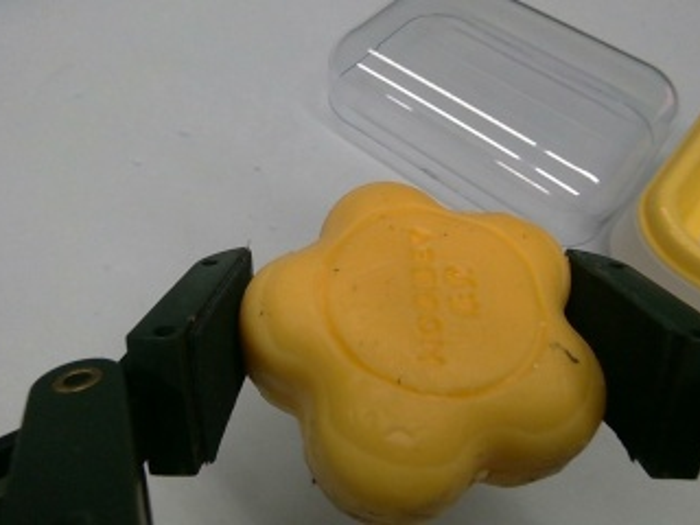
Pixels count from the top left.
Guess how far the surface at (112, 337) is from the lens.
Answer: About 155 millimeters
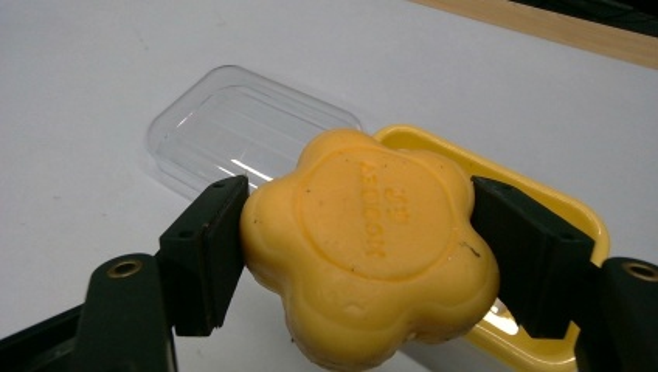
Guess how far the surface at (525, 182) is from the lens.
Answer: About 178 millimeters
